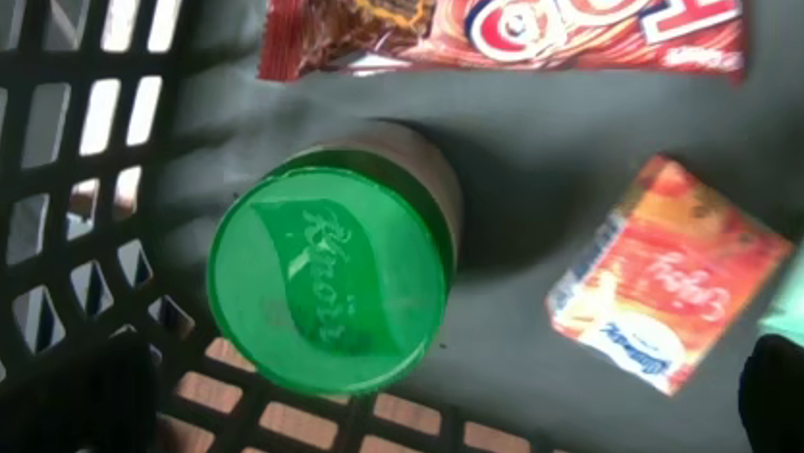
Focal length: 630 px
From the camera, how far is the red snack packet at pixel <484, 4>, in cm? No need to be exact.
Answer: Approximately 22 centimeters.
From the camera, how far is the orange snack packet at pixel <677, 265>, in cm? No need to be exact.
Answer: Approximately 22 centimeters.
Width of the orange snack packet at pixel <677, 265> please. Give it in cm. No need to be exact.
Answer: Best guess: 5 centimeters.
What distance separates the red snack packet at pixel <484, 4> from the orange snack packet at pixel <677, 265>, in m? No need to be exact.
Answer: I'd say 0.11 meters.
